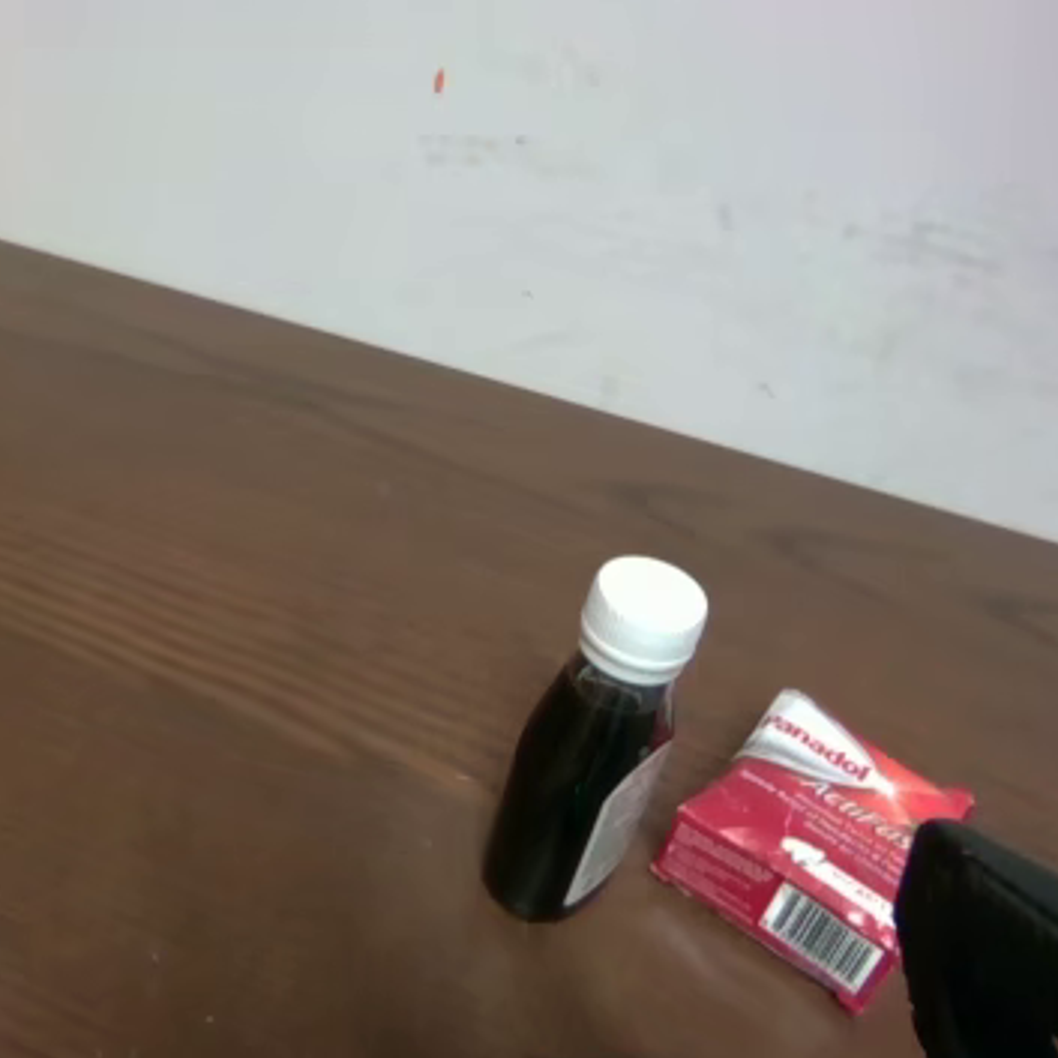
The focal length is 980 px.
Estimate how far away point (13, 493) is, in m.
0.43
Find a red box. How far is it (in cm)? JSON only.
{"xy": [789, 840], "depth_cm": 28.8}
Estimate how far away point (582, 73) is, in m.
0.53
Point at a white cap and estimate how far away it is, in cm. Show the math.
Location: (642, 615)
Opposite edges: (620, 679), (664, 561)
Size in the image = sqrt((664 - 620)^2 + (679 - 561)^2) = 126 px
Real size ≈ 3.3 cm
Distance from the camera = focal length * real size / size in the image = 980 * 3.3 / 126 = 25.7 cm
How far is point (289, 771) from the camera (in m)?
0.33
